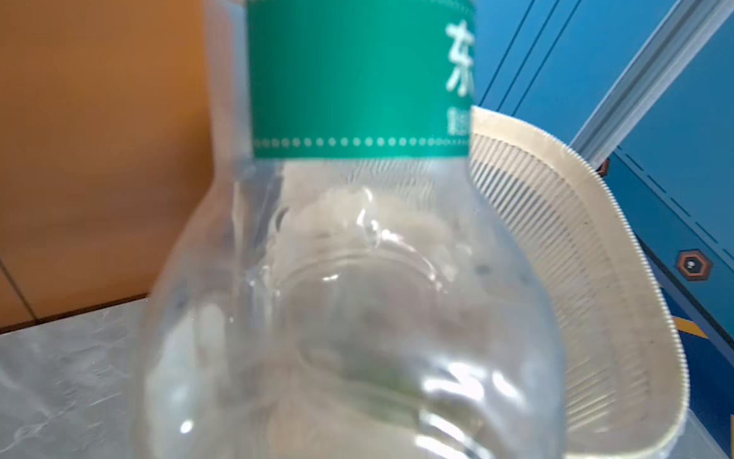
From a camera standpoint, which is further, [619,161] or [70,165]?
[619,161]

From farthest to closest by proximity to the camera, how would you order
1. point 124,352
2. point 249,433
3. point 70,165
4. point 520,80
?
point 520,80 > point 124,352 > point 70,165 > point 249,433

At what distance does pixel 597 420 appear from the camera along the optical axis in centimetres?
27.7

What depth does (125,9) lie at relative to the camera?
278 millimetres

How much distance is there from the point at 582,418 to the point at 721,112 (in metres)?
0.49

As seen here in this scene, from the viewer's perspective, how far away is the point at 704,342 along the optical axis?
0.63 metres

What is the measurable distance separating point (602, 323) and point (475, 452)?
287mm

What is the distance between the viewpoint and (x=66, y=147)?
331mm

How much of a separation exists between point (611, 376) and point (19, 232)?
19.17 inches

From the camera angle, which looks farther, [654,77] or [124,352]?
[654,77]

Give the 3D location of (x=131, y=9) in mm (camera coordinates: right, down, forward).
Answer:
(-162, -141, 280)

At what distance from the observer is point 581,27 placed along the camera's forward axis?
505mm

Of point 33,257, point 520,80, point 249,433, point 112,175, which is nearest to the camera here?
point 249,433

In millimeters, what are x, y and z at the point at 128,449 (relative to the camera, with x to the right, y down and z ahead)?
(-230, 198, 407)

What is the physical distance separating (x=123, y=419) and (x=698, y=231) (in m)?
0.75

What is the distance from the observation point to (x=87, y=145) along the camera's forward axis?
0.34m

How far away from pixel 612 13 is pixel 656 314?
0.39 meters

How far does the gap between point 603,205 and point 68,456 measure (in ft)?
1.67

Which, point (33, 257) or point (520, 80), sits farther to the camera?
point (520, 80)

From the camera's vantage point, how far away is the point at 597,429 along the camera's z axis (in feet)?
0.89

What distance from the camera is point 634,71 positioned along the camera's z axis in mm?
611

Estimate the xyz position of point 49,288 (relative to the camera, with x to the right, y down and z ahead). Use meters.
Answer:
(-0.334, 0.058, 0.434)

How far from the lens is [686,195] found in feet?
2.02
